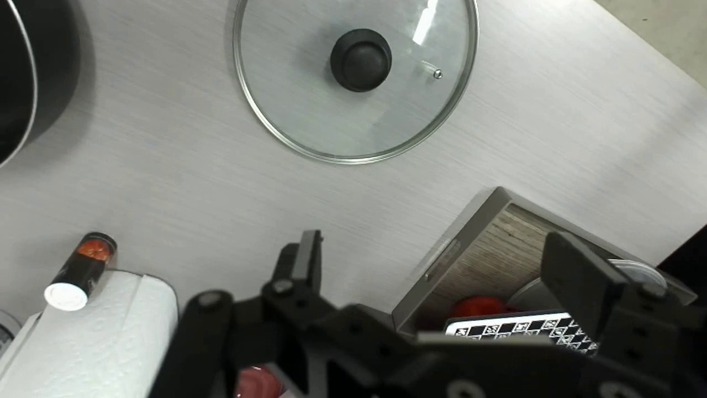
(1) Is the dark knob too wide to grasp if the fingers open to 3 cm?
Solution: yes
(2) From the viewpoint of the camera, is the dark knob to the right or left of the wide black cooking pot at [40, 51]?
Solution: right
